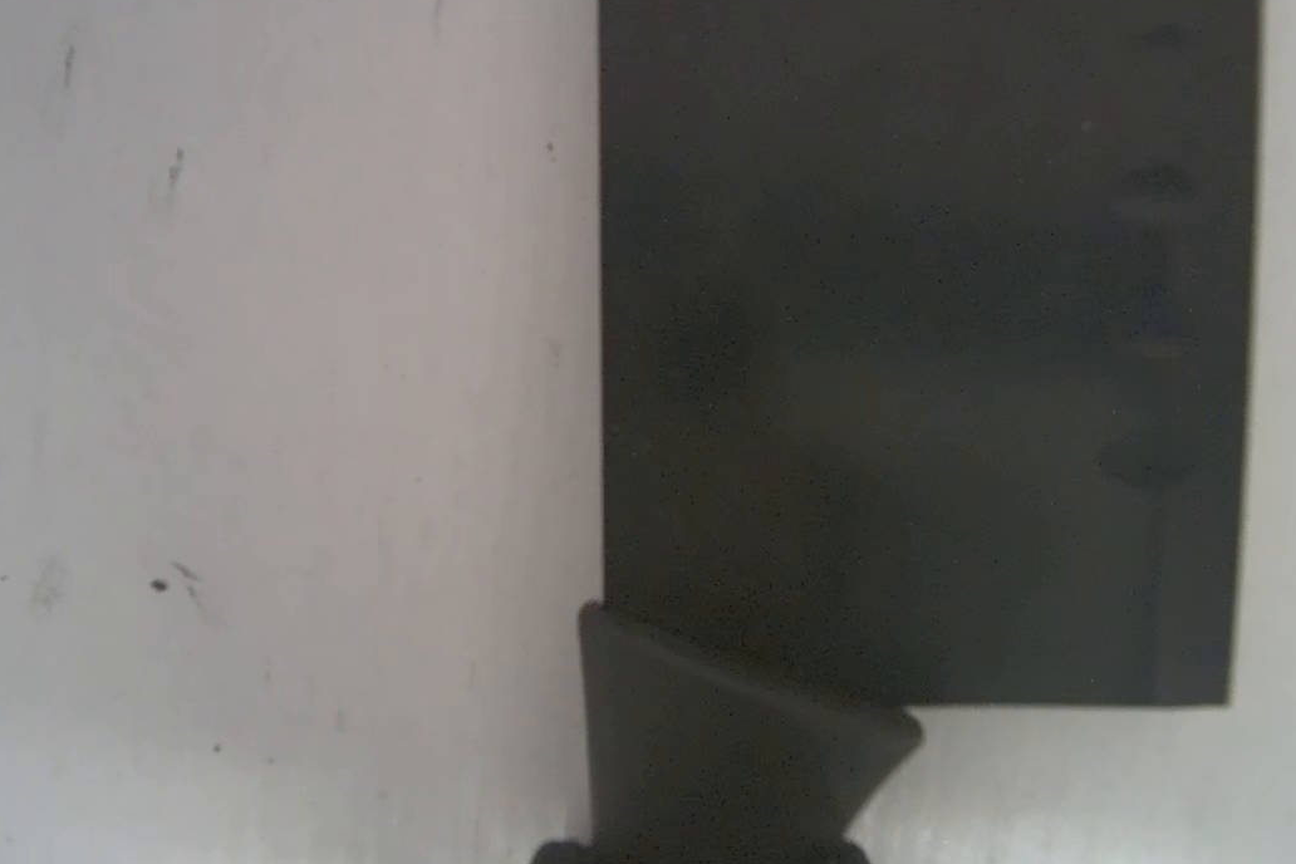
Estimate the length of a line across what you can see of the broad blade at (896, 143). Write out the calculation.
Physical size ≈ 7.0 cm
Edge pixels: (600, 143), (1256, 143)
Apparent size = 1256 − 600 = 656 px
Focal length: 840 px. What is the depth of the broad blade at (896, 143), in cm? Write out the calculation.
Distance = focal length × physical size ÷ apparent size = 840 × 7.0 ÷ 656 = 9.0 cm
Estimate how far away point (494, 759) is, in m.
0.10
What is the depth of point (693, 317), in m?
0.10
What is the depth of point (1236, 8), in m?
0.09
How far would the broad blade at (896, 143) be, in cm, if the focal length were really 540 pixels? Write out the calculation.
Distance = focal length × physical size ÷ apparent size = 540 × 7.0 ÷ 656 = 5.8 cm
